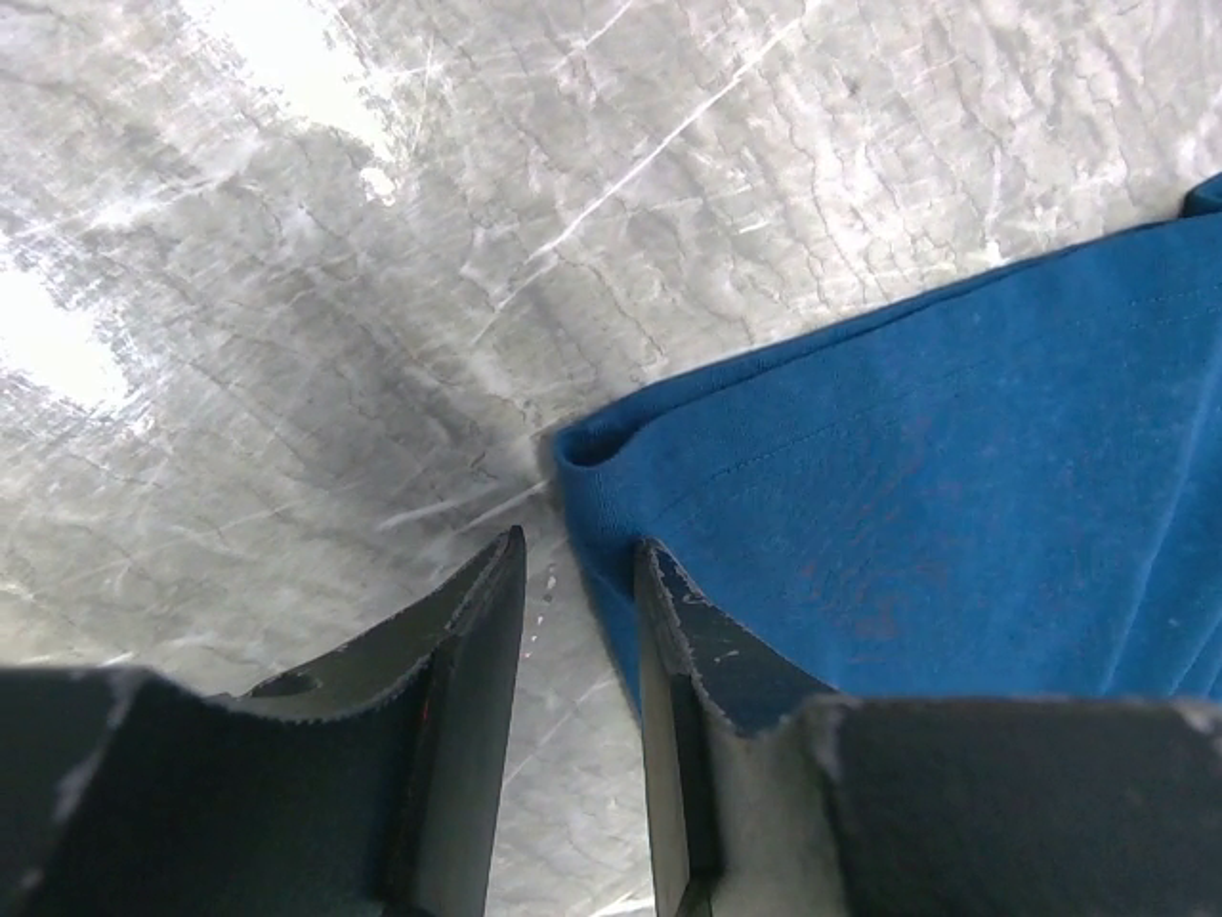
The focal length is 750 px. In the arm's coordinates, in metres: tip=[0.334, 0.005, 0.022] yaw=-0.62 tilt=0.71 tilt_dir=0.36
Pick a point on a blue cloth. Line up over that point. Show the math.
Blue cloth: at (951, 491)
Going straight down, the gripper lands at: (559, 533)
Error right in the image: about 0.110 m
Error up in the image: about -0.004 m
Image right, in the arm's axes = (cos(yaw), sin(yaw)) = (cos(-0.62), sin(-0.62)) = (0.814, -0.581)
Image up, in the arm's axes = (-sin(yaw), cos(yaw)) = (0.581, 0.814)
Move = error right * image right + error up * image up = 0.110 * (0.814, -0.581) + (-0.004) * (0.581, 0.814) = (0.087, -0.067) m
Target = tip + move = (0.334, 0.005) + (0.087, -0.067) = (0.421, -0.062) m
Distance to move = sqrt(0.087^2 + (-0.067)^2) = 0.110 m
Lined up before the move (within 0.02 m)? 0.110 >= 0.02, so no
